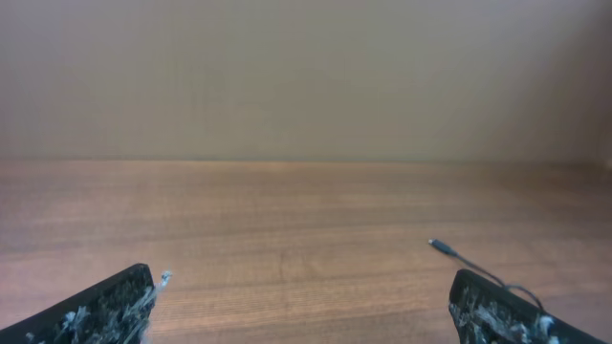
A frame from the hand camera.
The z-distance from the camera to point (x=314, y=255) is 39.2 centimetres.
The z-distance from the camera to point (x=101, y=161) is 55.9 centimetres.
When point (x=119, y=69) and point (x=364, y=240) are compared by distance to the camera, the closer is point (x=364, y=240).
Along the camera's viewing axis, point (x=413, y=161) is 71.4 centimetres out.
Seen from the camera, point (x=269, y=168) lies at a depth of 60.3 centimetres.
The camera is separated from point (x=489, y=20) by 60.8 centimetres.
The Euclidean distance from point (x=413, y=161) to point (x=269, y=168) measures 33.8 centimetres.
